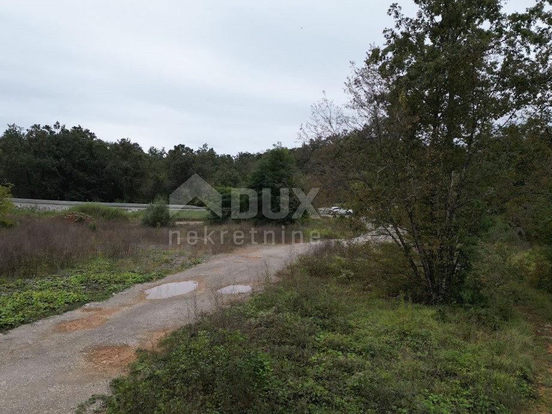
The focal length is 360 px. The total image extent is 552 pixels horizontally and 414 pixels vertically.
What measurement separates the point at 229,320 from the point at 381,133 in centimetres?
486

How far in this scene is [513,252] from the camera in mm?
8360

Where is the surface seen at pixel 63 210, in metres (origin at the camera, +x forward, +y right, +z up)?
(21.00, -12.99, -0.23)

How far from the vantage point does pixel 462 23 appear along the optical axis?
27.2 feet

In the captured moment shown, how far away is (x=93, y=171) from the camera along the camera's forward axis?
110 ft

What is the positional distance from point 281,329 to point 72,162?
33.9 meters

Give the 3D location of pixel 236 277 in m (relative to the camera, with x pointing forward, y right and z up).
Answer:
(9.76, -1.10, -1.92)

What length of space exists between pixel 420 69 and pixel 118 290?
8.22 metres

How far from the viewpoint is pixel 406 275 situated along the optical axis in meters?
8.50

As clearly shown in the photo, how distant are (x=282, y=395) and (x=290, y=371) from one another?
1.91 feet

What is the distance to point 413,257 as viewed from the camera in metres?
8.10

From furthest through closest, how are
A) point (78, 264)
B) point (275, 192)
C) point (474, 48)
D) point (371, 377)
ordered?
point (275, 192) → point (78, 264) → point (474, 48) → point (371, 377)

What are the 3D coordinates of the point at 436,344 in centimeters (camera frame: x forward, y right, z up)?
(547, 231, -201)

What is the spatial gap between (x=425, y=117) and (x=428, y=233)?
8.21ft

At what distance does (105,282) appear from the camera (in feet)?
27.3

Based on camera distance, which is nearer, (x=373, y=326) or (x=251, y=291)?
(x=373, y=326)

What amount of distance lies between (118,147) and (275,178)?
2246 centimetres

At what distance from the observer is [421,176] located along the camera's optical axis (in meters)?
7.62

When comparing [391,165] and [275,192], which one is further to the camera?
[275,192]

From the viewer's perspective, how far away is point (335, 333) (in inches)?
224

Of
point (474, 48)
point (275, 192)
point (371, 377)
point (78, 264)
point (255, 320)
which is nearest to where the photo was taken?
point (371, 377)

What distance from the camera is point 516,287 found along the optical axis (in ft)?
29.9

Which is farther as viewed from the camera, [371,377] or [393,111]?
[393,111]
